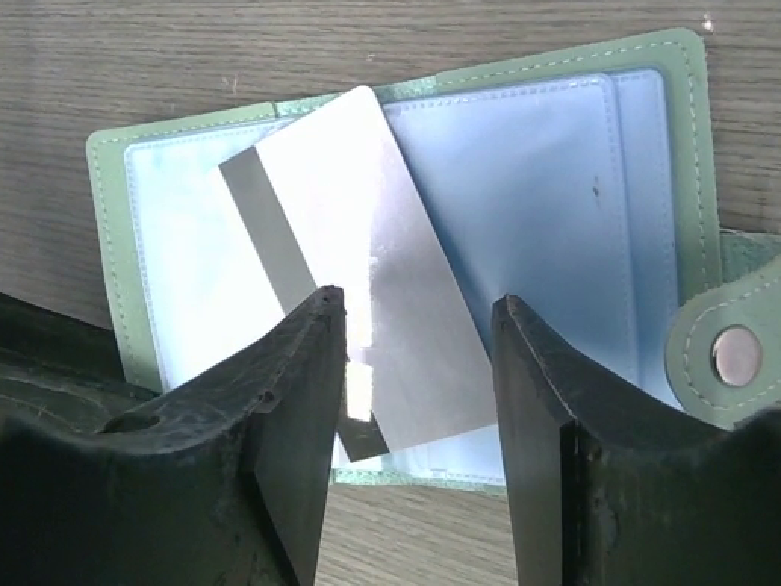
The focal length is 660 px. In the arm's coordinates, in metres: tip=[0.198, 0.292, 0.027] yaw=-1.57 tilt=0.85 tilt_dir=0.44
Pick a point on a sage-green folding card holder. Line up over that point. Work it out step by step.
Sage-green folding card holder: pixel (740, 314)
Going straight down, the gripper lands at: (432, 303)
Gap right in the picture ≈ 0.067 m
Gap up in the picture ≈ 0.010 m
Picture right, in the arm's axes = (cos(yaw), sin(yaw)) = (cos(-1.57), sin(-1.57)) = (0.001, -1.000)
Picture up, in the arm's axes = (-sin(yaw), cos(yaw)) = (1.000, 0.001)
Move = gap right · picture right + gap up · picture up = 0.067 · (0.001, -1.000) + 0.010 · (1.000, 0.001) = (0.010, -0.067) m
Goal = tip + move = (0.198, 0.292) + (0.010, -0.067) = (0.208, 0.225) m
Distance to move = √(0.010² + (-0.067)²) = 0.068 m
Lined up to begin with (within 0.02 m)? 0.068 ≥ 0.02, so no
